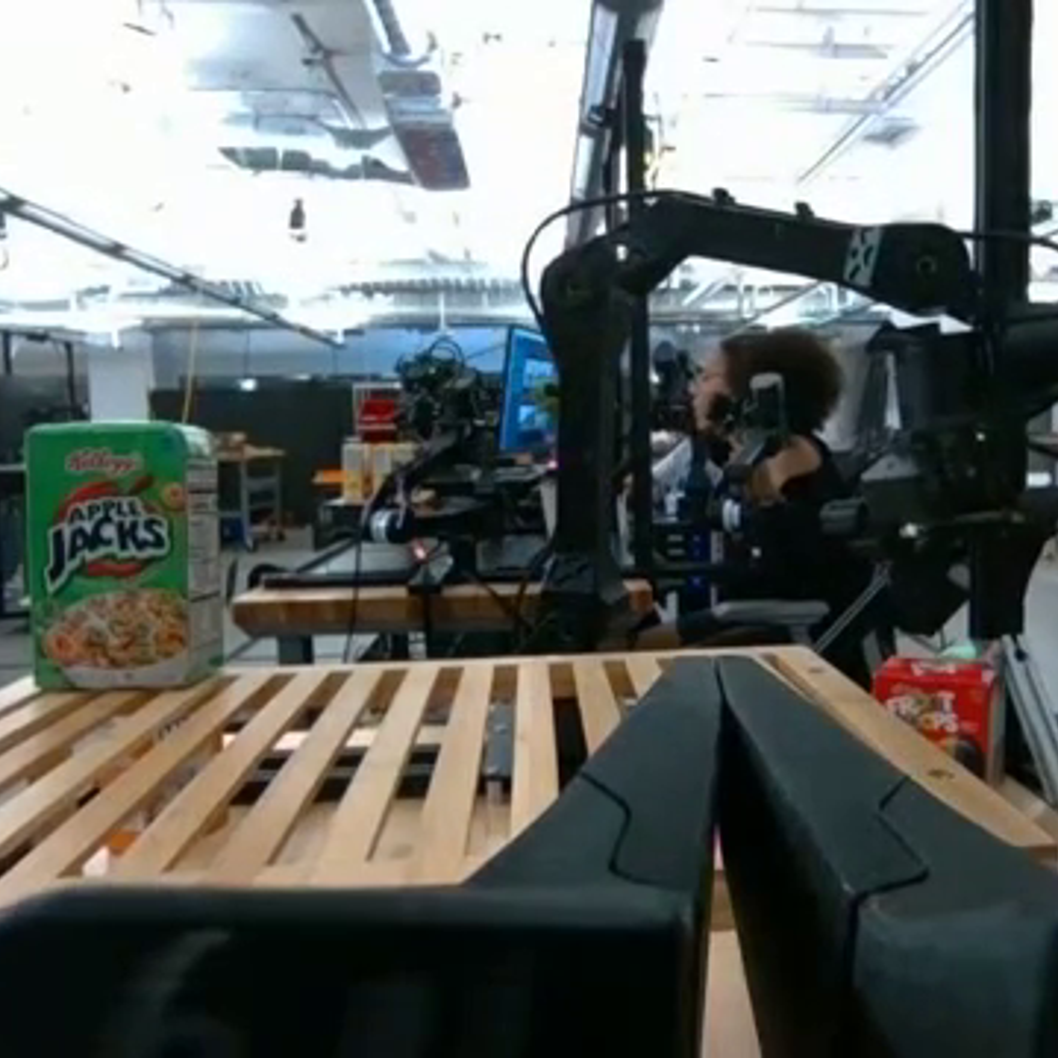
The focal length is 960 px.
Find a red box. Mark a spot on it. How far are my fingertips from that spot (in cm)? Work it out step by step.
Where the fingertips would meet: pixel (723, 703), depth ≈ 11.0 cm
Red box: pixel (938, 695), depth ≈ 62.2 cm
Ahead = object depth - fingertip depth = 62.2 - 11.0 = 51.2 cm
Right of the fingertips ≈ 18.8 cm
Down from the fingertips ≈ 8.4 cm
Distance = √(ahead² + right² + down²) = √(51.2² + 18.8² + 8.4²) = 55.2 cm
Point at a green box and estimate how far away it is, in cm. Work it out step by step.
Pixel: (121, 474)
Edges: (117, 425), (129, 686)
Size in the image = √((129 - 117)² + (686 - 425)²) = 261 px
Physical size ≈ 10.6 cm
Distance from the camera = focal length · physical size / size in the image = 960 · 10.6 / 261 = 39.0 cm
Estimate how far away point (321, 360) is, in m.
5.335
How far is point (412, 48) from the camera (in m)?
3.917
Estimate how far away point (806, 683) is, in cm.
44.0
